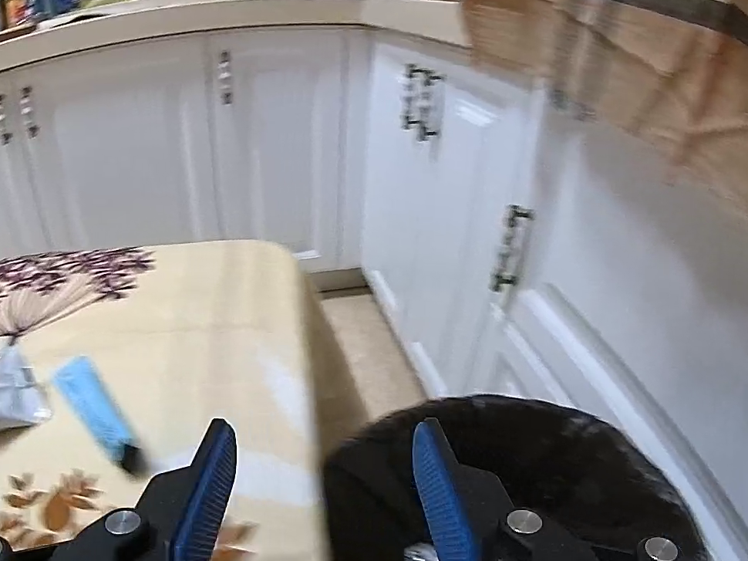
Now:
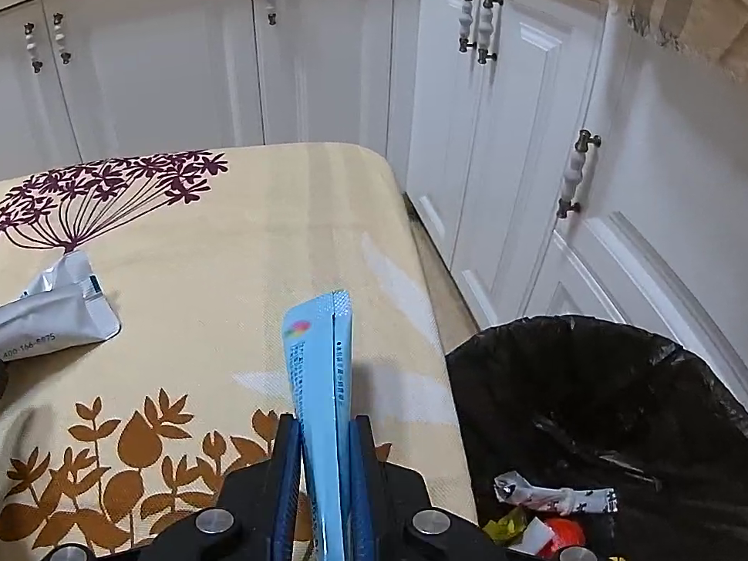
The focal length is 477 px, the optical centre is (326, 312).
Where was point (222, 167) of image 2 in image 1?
[149, 266]
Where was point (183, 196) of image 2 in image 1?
[111, 293]
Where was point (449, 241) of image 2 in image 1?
[400, 313]
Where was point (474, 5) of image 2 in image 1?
[416, 82]
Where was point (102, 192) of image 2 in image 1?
[45, 286]
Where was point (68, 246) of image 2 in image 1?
[12, 336]
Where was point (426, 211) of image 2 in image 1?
[378, 284]
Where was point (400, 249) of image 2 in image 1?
[289, 347]
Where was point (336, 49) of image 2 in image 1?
[289, 127]
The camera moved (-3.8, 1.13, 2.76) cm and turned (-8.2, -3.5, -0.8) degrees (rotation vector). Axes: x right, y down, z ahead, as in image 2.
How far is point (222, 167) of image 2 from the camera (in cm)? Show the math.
Match in image 1: (149, 266)
Lens distortion: too large to triangulate
Depth by eye ≈ 27.9 cm
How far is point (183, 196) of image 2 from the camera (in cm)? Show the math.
Match in image 1: (111, 293)
Lens distortion: too large to triangulate
Depth by eye ≈ 25.8 cm
